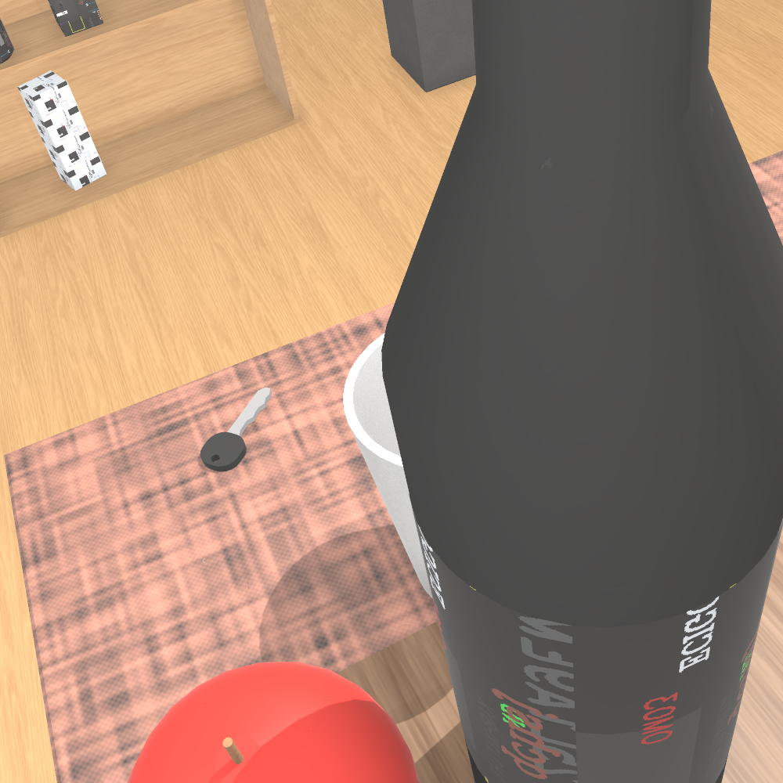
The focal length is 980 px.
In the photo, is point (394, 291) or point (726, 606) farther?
point (394, 291)

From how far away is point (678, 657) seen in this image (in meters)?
0.188

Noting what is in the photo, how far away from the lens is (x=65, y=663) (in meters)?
0.363

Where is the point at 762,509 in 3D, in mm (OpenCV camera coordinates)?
(62, 20, 166)

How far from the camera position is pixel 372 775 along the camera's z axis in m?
0.252

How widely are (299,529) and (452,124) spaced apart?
1556 mm

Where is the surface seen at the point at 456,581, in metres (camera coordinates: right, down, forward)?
(0.013, 0.037, 0.190)

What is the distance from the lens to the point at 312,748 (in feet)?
0.817

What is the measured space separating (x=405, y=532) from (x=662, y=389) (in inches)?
7.41

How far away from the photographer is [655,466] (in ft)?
0.484

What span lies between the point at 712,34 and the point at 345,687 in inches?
75.62

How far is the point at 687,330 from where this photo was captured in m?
0.140

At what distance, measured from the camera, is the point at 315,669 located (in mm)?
277

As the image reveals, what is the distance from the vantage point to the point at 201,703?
0.265m

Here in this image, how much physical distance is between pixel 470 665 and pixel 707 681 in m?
0.050

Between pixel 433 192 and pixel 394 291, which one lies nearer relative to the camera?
pixel 394 291

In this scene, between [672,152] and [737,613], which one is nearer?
[672,152]

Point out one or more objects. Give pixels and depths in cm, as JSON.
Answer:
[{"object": "key", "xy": [232, 440], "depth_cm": 42.2}]
